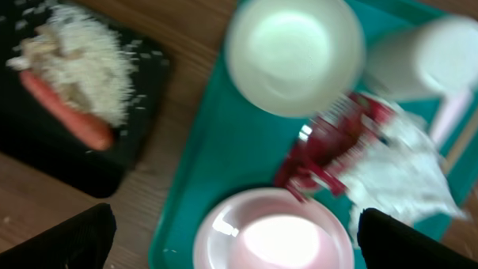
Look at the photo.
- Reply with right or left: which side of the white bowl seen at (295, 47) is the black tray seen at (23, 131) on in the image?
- left
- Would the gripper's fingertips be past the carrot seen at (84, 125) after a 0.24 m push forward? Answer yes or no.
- yes
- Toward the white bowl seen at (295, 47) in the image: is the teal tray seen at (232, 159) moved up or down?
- up
